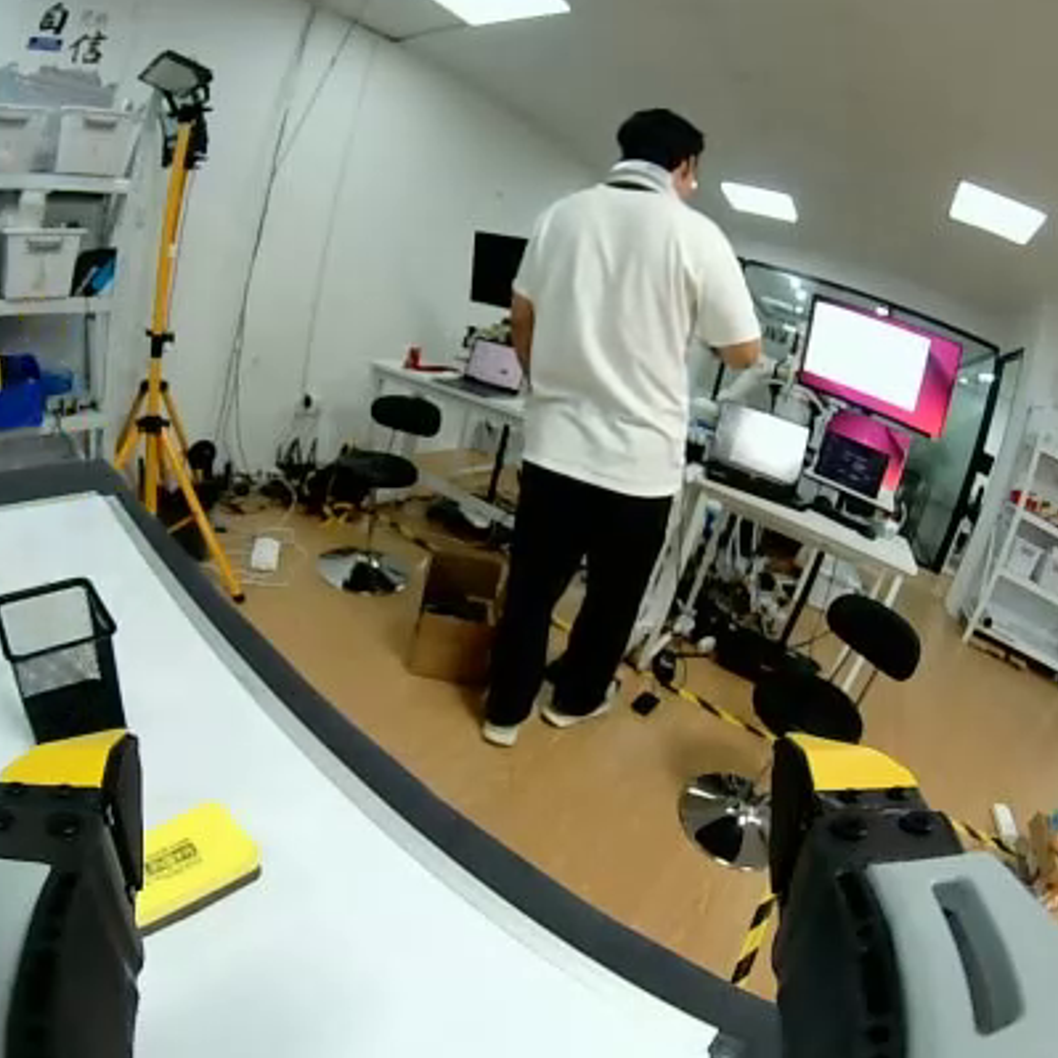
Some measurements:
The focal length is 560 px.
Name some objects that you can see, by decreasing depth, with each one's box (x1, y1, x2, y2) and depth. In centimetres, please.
1. black monitor: [472, 231, 528, 308], 244.3 cm
2. laptop: [459, 339, 522, 395], 238.1 cm
3. black office chair: [318, 395, 440, 594], 218.1 cm
4. yellow tripod: [114, 119, 244, 602], 168.2 cm
5. cardboard box: [406, 549, 504, 684], 163.5 cm
6. white storage bin: [3, 228, 85, 300], 129.5 cm
7. white storage bin: [56, 106, 138, 178], 128.6 cm
8. black office chair: [679, 594, 920, 870], 121.6 cm
9. yellow sponge eraser: [135, 801, 260, 933], 23.1 cm

